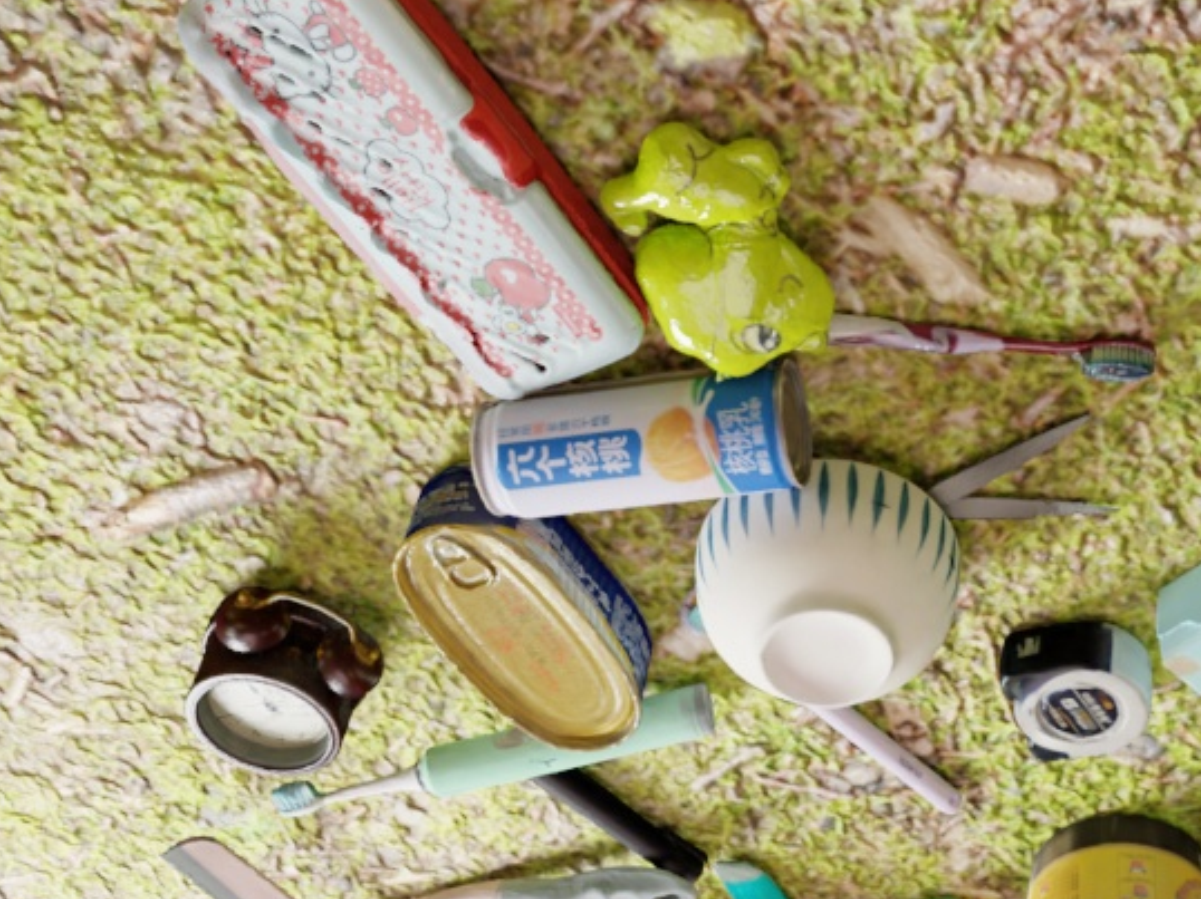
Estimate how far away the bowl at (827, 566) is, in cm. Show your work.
Edge pixels: (694, 578), (959, 578)
Actual span ≈ 11.4 cm
Span in pixels = 959 - 694 = 265 px
Focal length ≈ 2050 px
Distance = focal length × actual span / span in pixels = 2050 × 11.4 / 265 = 88.2 cm
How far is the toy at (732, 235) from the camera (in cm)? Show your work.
Edge pixels: (663, 123), (762, 368)
Actual span ≈ 10.2 cm
Span in pixels = √((762 - 663)² + (368 - 123)²) = 264 px
Distance = focal length × actual span / span in pixels = 2050 × 10.2 / 264 = 79.2 cm
